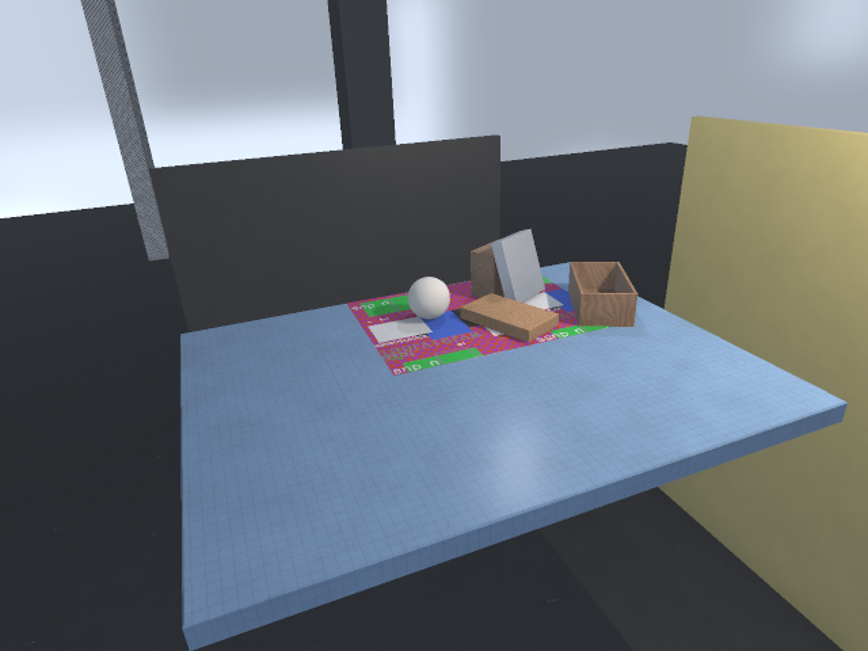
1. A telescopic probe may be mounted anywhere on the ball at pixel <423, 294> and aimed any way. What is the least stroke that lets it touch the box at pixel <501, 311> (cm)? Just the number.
1.9
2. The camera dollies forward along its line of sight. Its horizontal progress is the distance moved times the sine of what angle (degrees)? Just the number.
65
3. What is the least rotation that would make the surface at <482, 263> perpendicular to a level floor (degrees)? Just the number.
0
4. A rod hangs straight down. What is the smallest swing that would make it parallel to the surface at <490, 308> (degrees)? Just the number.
89
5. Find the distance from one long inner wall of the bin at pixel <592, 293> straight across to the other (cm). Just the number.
7.2
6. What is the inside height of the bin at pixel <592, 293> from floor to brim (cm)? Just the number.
4.8
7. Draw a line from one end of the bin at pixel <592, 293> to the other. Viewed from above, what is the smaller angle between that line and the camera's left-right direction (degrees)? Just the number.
84
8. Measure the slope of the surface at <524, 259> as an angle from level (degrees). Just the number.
72
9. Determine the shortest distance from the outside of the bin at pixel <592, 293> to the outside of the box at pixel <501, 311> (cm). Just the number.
3.1
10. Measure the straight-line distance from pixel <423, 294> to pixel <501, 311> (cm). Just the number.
12.1
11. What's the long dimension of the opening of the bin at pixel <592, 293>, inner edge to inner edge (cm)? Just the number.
13.5
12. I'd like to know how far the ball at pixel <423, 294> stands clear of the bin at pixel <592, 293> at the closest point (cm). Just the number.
19.7
